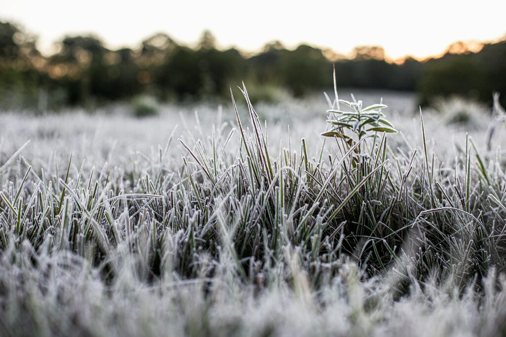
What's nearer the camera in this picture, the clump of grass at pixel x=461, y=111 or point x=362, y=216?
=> point x=362, y=216
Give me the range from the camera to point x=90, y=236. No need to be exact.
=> roughly 91cm
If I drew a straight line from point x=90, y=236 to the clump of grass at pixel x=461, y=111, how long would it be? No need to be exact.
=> roughly 263cm
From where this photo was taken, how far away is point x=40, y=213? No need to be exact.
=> roughly 95cm
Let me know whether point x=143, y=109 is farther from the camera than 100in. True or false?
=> true
